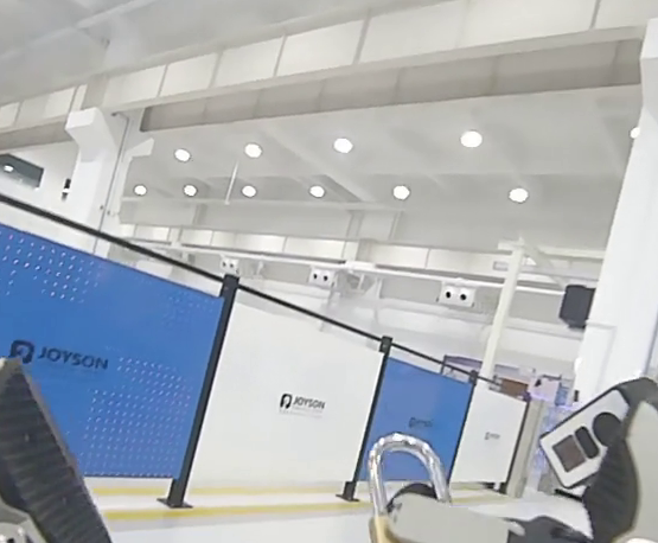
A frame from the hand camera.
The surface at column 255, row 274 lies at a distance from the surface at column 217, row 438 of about 8.33 metres.
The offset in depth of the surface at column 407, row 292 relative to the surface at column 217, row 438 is 7.16 metres.
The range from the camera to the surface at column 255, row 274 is 11.10 metres.
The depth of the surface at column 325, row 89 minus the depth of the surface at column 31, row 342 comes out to 8.30 metres.
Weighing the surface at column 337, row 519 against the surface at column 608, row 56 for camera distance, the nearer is the surface at column 337, row 519.
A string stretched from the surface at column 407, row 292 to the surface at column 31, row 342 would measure 8.25 metres.
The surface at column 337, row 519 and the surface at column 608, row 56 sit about 7.27 metres from each other.
